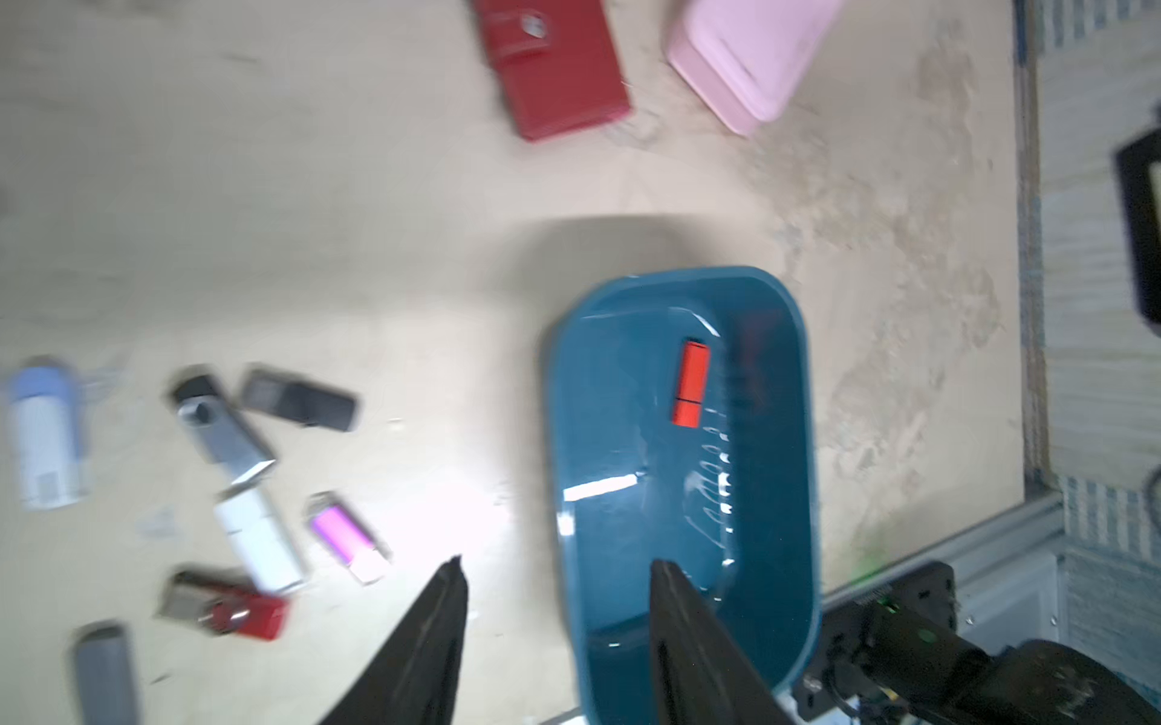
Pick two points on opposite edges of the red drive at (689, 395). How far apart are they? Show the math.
Actual span ≈ 5.5 cm
Edge pixels: (684, 426), (698, 342)
Apparent span = sqrt((698 - 684)^2 + (426 - 342)^2) = 85 px
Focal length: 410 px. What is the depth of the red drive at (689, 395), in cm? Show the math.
Depth = focal length * actual span / apparent span = 410 * 5.5 / 85 = 26.5 cm
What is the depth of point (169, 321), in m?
0.191
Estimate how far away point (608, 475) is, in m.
0.266
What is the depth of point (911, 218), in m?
0.353
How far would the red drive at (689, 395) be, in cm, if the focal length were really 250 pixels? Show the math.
Depth = focal length * actual span / apparent span = 250 * 5.5 / 85 = 16.2 cm
